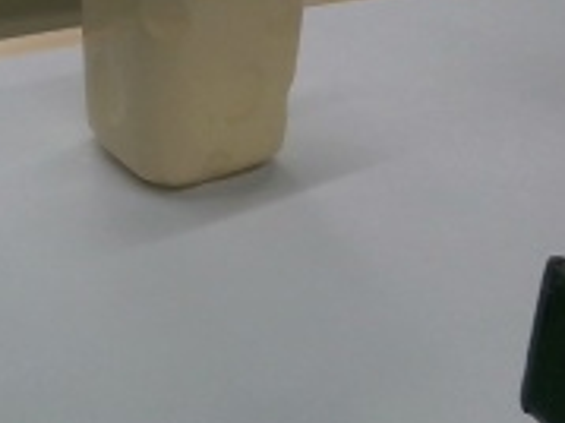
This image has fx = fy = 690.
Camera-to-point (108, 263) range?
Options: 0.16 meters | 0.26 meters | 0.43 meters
0.26 meters

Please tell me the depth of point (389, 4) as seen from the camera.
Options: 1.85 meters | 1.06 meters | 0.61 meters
0.61 meters

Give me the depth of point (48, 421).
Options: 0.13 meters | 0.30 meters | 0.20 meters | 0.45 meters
0.20 meters

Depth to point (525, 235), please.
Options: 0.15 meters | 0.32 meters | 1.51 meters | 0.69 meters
0.32 meters

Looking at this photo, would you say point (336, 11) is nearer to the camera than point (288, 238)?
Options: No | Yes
No

